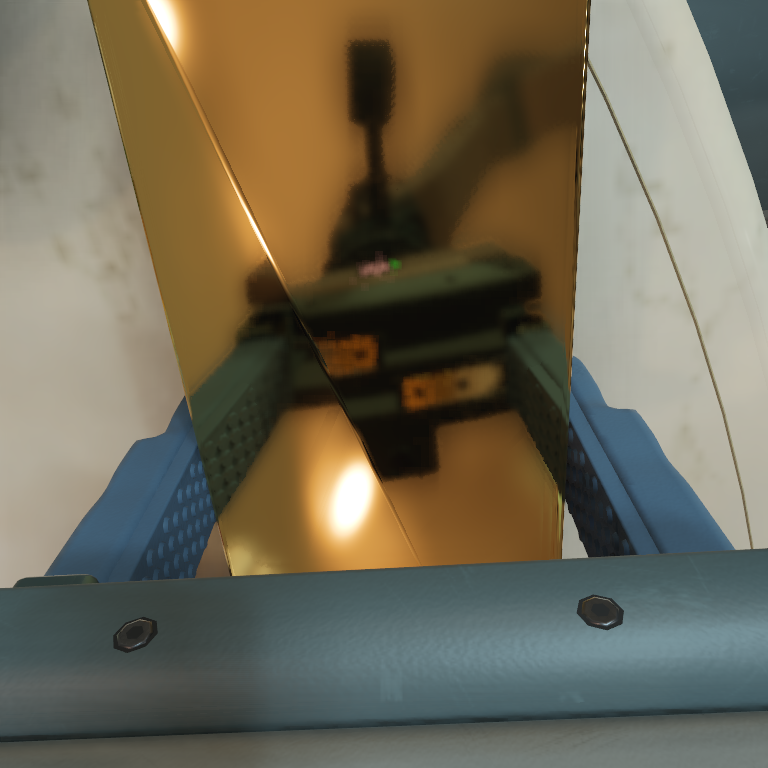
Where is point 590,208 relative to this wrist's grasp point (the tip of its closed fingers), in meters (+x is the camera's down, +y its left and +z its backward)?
(-0.051, -0.055, -0.007)

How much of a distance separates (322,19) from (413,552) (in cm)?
10.3

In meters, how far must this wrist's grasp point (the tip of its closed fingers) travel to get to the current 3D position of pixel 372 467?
0.035

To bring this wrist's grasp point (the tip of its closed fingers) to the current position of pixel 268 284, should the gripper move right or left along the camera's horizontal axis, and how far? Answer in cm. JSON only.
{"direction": "left", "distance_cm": 2.1}

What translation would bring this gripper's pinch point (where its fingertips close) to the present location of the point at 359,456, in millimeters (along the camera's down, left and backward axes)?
(11, 6, 34)

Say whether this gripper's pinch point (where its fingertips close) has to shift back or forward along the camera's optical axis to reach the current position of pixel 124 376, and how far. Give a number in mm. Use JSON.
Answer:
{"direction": "forward", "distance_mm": 31}

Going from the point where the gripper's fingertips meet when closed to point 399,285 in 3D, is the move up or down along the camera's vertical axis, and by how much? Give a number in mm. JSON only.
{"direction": "up", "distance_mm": 22}

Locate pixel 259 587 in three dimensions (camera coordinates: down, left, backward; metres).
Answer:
(0.024, 0.015, -0.075)

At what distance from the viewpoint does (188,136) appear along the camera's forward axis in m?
0.103

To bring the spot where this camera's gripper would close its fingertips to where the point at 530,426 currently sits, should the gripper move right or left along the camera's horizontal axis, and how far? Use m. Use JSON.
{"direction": "right", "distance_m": 0.028}

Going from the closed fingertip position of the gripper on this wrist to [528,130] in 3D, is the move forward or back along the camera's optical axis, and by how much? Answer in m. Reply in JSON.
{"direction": "back", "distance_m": 0.062}

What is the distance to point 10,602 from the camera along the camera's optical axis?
2.99 inches

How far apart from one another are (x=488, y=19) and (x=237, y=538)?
110 millimetres

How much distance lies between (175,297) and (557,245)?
6.8cm

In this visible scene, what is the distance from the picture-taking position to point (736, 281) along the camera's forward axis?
0.180m

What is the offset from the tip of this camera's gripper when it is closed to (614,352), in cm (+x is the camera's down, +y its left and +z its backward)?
(-1.3, -6.8, -2.6)

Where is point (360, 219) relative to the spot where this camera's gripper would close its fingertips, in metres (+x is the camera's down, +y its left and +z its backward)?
(-0.032, 0.005, 0.055)

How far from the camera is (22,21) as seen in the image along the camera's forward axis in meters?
0.153

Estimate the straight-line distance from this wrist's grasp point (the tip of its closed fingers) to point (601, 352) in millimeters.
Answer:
70

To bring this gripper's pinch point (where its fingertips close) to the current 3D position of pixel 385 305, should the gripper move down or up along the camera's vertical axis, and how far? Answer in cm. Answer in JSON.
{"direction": "up", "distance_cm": 1.8}
